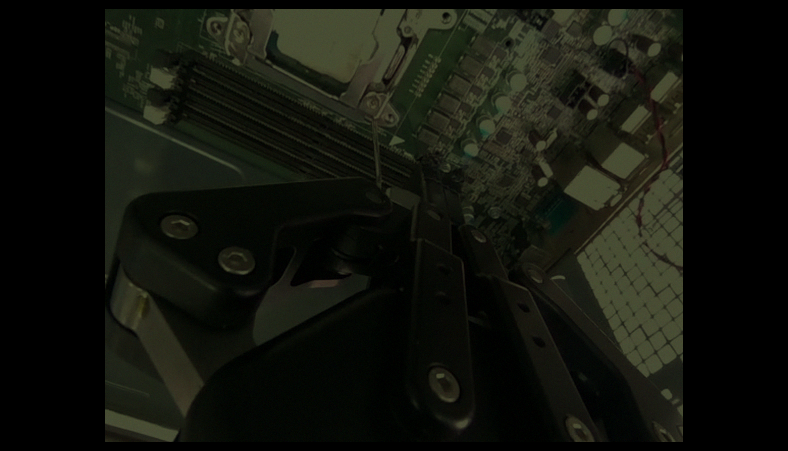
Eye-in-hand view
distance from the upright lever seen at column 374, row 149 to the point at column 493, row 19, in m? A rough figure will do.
0.09 m
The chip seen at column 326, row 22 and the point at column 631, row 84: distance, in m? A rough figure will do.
0.15 m
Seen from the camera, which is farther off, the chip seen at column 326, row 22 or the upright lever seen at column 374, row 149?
The upright lever
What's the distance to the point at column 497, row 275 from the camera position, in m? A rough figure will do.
0.11 m
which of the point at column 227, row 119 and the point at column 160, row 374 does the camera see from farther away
The point at column 227, row 119
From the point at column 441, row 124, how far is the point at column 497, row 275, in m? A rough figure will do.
0.12 m
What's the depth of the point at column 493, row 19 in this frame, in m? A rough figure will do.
0.18 m
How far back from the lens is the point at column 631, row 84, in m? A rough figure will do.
0.19 m
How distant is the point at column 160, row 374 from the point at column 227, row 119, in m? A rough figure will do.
0.17 m
